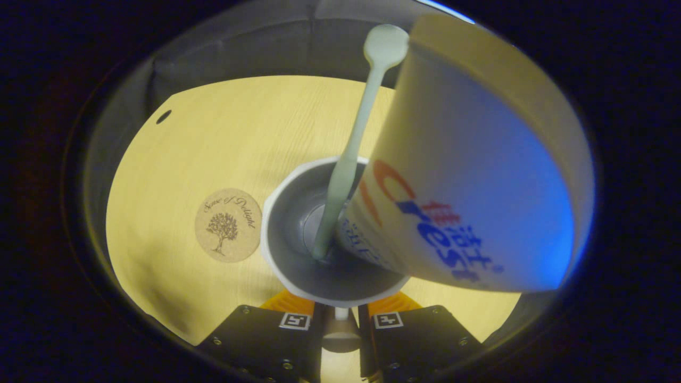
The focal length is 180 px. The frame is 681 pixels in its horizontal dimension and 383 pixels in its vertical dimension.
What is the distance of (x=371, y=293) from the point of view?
0.275 feet

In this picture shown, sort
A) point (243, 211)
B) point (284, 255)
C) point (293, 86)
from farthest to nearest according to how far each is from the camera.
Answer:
point (293, 86)
point (243, 211)
point (284, 255)

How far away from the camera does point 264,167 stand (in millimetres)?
192

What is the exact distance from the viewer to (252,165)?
0.626 feet

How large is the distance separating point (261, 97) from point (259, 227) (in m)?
0.265

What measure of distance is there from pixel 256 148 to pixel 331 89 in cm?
19.7

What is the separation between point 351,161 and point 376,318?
0.092 m

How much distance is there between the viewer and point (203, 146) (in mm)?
190

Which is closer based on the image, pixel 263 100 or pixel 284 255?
pixel 284 255

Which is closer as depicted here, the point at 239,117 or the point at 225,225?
the point at 225,225

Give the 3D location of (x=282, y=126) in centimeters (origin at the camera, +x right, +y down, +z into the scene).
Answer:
(-8.5, -11.3, 21.8)

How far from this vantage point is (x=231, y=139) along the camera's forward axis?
0.200 meters

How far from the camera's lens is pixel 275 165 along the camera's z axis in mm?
195

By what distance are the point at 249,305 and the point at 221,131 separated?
0.282m

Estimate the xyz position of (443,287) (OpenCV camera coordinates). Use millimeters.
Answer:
(128, 130, 156)

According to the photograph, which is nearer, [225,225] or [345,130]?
[225,225]

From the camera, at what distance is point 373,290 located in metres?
0.088

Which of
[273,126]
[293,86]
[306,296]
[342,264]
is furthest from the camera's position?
[293,86]

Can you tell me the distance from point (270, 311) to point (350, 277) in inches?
2.65

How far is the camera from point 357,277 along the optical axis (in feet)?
0.369

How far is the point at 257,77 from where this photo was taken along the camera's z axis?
0.272 meters

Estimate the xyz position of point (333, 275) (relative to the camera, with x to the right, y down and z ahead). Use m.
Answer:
(-0.006, 0.069, 0.117)

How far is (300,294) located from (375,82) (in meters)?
0.134
